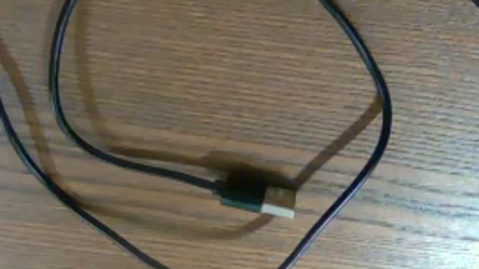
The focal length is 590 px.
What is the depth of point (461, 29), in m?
0.216
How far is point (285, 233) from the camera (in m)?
0.246
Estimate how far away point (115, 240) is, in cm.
24.9
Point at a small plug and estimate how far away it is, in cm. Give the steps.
Position in the image: (247, 191)
Edges: (219, 185), (294, 199)
Size in the image = √((294 − 219)² + (199 − 185)²) = 76 px
Real size ≈ 3.0 cm
Distance = focal length × real size ÷ size in the image = 590 × 3.0 ÷ 76 = 23.3 cm
